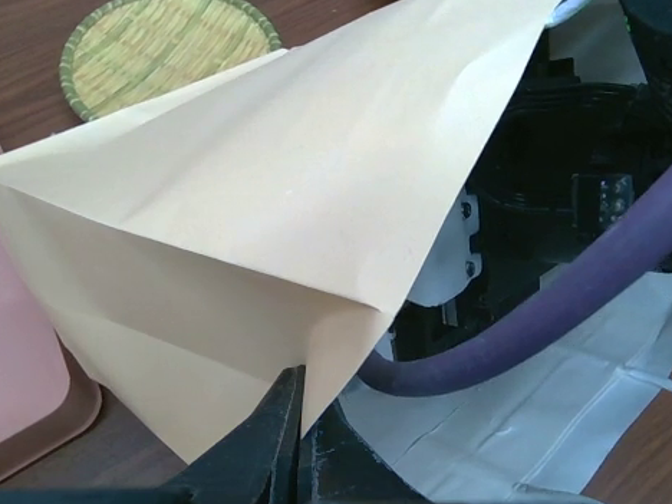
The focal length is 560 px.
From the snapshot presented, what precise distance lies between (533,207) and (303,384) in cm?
9.9

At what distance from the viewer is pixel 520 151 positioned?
18.1 centimetres

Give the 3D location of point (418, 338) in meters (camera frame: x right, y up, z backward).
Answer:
(0.029, -0.031, -0.198)

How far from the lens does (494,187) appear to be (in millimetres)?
186

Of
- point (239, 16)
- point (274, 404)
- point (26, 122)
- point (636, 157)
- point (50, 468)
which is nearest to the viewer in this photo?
point (274, 404)

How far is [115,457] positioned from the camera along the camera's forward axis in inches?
13.10

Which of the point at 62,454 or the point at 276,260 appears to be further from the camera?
the point at 62,454

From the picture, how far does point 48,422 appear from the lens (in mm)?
312

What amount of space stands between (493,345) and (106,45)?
47.7cm

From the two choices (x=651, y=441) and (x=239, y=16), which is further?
(x=239, y=16)

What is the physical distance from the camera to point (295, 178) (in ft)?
0.44

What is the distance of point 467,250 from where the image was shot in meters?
0.19

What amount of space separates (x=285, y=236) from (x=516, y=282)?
109mm

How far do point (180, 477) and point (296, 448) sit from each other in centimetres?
2.1

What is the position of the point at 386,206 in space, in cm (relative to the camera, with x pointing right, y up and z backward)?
(1.1, 1.0, -12.3)

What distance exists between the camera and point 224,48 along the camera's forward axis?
19.31 inches

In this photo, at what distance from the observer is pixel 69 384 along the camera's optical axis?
316 millimetres

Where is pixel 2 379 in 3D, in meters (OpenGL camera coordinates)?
(-0.205, -0.078, -0.336)

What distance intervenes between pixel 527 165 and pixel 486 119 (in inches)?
2.66

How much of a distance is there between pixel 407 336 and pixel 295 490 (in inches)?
5.06

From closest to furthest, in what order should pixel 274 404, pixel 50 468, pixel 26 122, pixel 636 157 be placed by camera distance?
pixel 274 404
pixel 636 157
pixel 50 468
pixel 26 122

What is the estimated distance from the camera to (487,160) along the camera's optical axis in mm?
184

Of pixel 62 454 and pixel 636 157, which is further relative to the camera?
pixel 62 454
